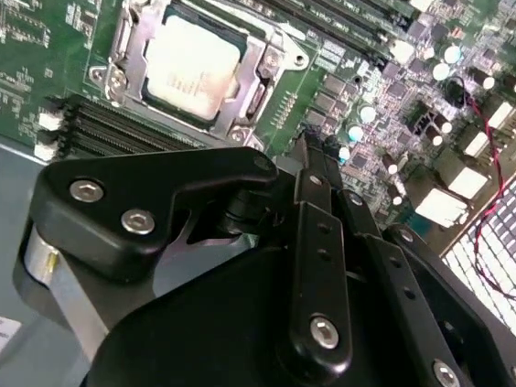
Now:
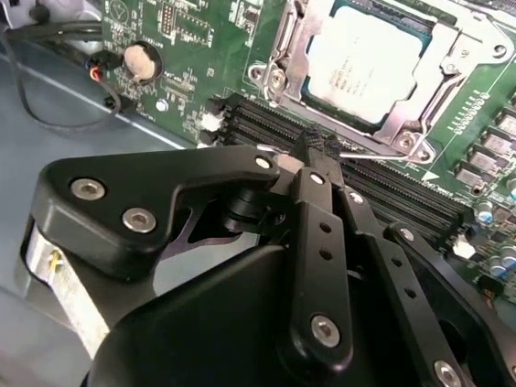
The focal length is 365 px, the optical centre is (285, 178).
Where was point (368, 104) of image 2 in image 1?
[201, 103]
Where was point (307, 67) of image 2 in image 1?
[145, 69]
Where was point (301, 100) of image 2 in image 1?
[142, 100]
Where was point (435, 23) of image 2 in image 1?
[247, 35]
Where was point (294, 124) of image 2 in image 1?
[137, 124]
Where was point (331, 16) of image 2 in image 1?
[163, 23]
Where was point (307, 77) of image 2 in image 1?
[146, 78]
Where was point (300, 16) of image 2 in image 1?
[135, 23]
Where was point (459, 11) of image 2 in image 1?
[265, 27]
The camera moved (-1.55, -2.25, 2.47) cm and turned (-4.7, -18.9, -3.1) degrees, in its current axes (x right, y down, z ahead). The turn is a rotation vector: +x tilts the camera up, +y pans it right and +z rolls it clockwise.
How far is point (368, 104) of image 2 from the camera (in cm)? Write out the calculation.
In image 1: (201, 103)
Lens distortion: small
Corrected for the turn = (201, 103) rotated by (4.7, 18.9, 3.1) degrees = (328, 71)
Disparity in x = 328 − 368 = -40 px
Pixels from centre = 328 − 285 = 43 px
Depth = (focal length × move right − pixels from centre × move ahead) ÷ disparity = (365 × (-1.55) − 43 × 2.47) ÷ (-40) = (-565.75 − 106.21) ÷ (-40) = -671.96 ÷ (-40) = 16.8 cm
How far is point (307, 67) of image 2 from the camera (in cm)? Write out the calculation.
In image 1: (145, 69)
Lens distortion: small
Corrected for the turn = (145, 69) rotated by (4.7, 18.9, 3.1) degrees = (276, 40)
Disparity in x = 276 − 307 = -31 px
Pixels from centre = 276 − 285 = -9 px
Depth = (focal length × move right − pixels from centre × move ahead) ÷ disparity = (365 × (-1.55) − (-9) × 2.47) ÷ (-31) = (-565.75 − (-22.23)) ÷ (-31) = -543.52 ÷ (-31) = 17.5 cm
